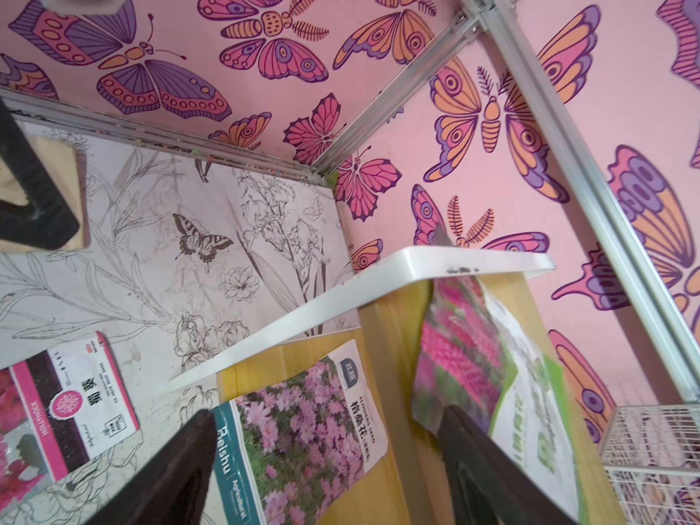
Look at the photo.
- Figure out whether the spot at x=666, y=181 or the spot at x=560, y=70 is nearer the camera. Use a full sentence.
- The nearer to the camera, of the spot at x=560, y=70 and the spot at x=666, y=181, is the spot at x=666, y=181.
- Depth estimate for the spot at x=369, y=218, please. Give it in centimetres. Use a full sentence.
- From the viewpoint of this photo, the spot at x=369, y=218 is 64.1 centimeters away.
- Farther one, the spot at x=425, y=178 or the spot at x=101, y=321? Use a full sentence.
- Of the two, the spot at x=425, y=178 and the spot at x=101, y=321, the farther is the spot at x=425, y=178.
- depth of the spot at x=519, y=397
Give it in centimetres. Use a full sentence.
- The camera is separated from the spot at x=519, y=397 by 15.6 centimeters.
